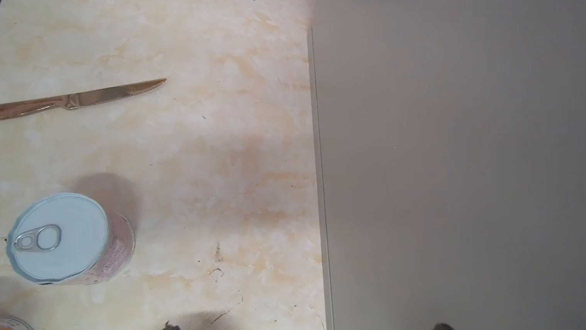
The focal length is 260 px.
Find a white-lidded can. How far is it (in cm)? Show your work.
Position in the image: (69, 245)
Endpoints: (70, 193), (70, 284)
Size in pixels = 284 − 193 = 91 px
Physical size ≈ 7.5 cm
Distance = focal length × physical size / size in pixels = 260 × 7.5 / 91 = 21.4 cm
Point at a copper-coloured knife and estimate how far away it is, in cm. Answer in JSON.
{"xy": [79, 100], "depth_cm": 32.2}
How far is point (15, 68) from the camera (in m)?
0.32
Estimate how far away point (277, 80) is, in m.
0.40
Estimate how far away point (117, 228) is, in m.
0.25
